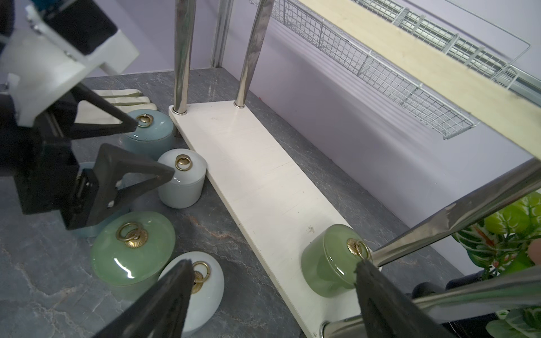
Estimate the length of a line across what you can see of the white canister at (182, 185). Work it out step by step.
Physical span: about 9.9 cm
Edge pixels: (182, 148), (182, 207)
Apparent span = 207 - 148 = 59 px
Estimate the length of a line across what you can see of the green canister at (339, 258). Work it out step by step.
Physical span: about 9.9 cm
Edge pixels: (308, 284), (362, 240)
Apparent span = sqrt((362 - 308)^2 + (284 - 240)^2) = 70 px
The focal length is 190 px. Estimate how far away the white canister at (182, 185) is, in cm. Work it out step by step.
Distance = focal length * physical span / apparent span = 190 * 9.9 / 59 = 31.9 cm
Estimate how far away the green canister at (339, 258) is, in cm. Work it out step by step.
Distance = focal length * physical span / apparent span = 190 * 9.9 / 70 = 26.9 cm
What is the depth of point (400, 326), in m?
0.062
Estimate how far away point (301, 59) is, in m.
0.596
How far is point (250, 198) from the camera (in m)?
0.344
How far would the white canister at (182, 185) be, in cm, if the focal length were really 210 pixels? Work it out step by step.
Distance = focal length * physical span / apparent span = 210 * 9.9 / 59 = 35.2 cm
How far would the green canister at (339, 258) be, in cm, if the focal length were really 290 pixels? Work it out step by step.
Distance = focal length * physical span / apparent span = 290 * 9.9 / 70 = 41.0 cm
